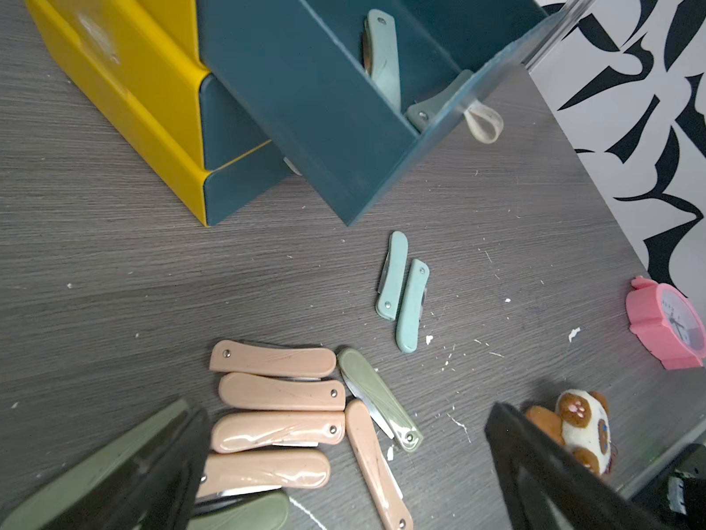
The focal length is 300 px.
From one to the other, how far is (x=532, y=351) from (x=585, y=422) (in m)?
0.081

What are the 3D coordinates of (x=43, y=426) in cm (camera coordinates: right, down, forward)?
(-19.0, 9.3, 17.9)

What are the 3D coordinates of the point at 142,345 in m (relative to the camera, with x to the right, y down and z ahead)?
(-0.154, 0.055, 0.214)

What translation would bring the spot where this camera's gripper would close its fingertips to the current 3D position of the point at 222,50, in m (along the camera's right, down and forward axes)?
(-0.051, -0.131, 0.022)

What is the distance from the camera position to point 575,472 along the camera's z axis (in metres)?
0.068

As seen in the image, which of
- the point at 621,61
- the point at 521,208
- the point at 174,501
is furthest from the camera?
the point at 621,61

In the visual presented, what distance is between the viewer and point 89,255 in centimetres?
22.0

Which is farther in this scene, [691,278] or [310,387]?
[691,278]

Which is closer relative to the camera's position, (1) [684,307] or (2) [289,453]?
(2) [289,453]

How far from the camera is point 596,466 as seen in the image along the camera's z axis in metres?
0.295

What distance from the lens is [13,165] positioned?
0.220m

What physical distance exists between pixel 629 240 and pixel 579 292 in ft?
1.020

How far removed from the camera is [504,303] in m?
0.379

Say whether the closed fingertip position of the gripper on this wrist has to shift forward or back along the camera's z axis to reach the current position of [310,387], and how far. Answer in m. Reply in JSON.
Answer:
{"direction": "forward", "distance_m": 0.145}

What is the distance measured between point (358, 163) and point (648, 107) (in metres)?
0.777

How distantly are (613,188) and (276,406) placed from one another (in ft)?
2.566

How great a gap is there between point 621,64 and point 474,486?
78.8 cm

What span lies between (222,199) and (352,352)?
0.546 feet

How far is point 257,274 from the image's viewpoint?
0.267 metres

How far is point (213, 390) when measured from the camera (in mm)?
222

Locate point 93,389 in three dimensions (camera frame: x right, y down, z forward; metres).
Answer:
(-0.173, 0.077, 0.194)

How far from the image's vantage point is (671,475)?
1.199ft

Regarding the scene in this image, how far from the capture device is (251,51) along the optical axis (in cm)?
11.0

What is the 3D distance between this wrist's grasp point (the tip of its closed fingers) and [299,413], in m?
0.155

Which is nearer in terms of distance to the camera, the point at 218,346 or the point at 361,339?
the point at 218,346

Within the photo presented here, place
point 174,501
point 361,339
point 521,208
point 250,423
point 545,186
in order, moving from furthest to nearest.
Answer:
point 545,186
point 521,208
point 361,339
point 250,423
point 174,501

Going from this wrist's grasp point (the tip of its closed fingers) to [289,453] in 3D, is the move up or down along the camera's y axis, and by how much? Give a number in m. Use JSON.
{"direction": "down", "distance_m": 0.083}
